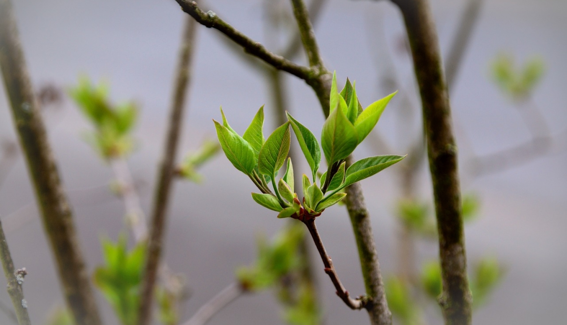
Operator: which is nearer, the leaf cluster located at (332, 145) or the point at (357, 217)
Robot: The leaf cluster located at (332, 145).
Operator: Work out how far the green leaf located at (307, 144) is from the camera's viewpoint.
Robot: Approx. 8.6 in.
Operator: the point at (417, 24) vs the point at (8, 76), which is further away
Robot: The point at (8, 76).
Operator: At what distance from the camera does the small branch fork located at (333, 271) appear?
Robot: Approx. 8.9 in.
Operator: Let me know the depth of the vertical branch located at (367, 253).
Robot: Approx. 10.2 in.
